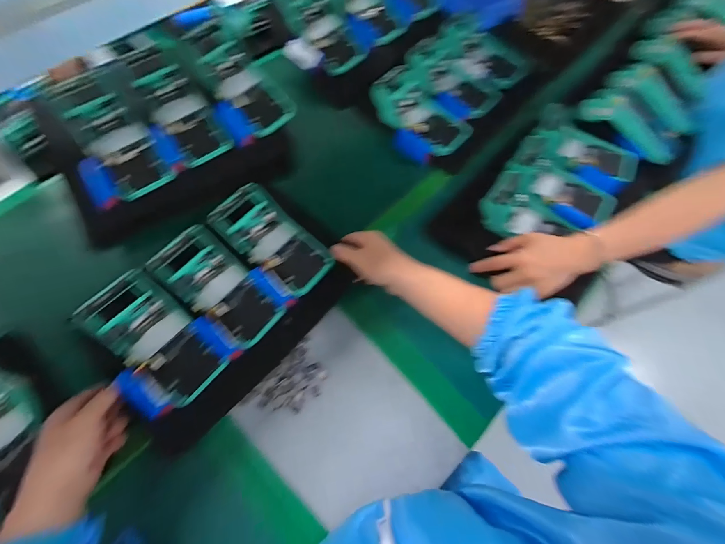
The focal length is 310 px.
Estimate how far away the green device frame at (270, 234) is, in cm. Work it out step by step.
Edge pixels: (227, 198), (318, 282)
Physical size: about 17.4 cm
Apparent size = sqrt((318 - 227)^2 + (282 - 198)^2) = 124 px
Depth = focal length * physical size / apparent size = 310 * 17.4 / 124 = 43.5 cm
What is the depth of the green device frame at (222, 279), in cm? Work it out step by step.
Edge pixels: (170, 242), (264, 334)
Physical size: about 18.1 cm
Apparent size = sqrt((264 - 170)^2 + (334 - 242)^2) = 132 px
Depth = focal length * physical size / apparent size = 310 * 18.1 / 132 = 42.5 cm
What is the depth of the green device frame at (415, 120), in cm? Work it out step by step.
Edge pixels: (374, 81), (452, 153)
Physical size: about 18.8 cm
Apparent size = sqrt((452 - 374)^2 + (153 - 81)^2) = 106 px
Depth = focal length * physical size / apparent size = 310 * 18.8 / 106 = 55.0 cm
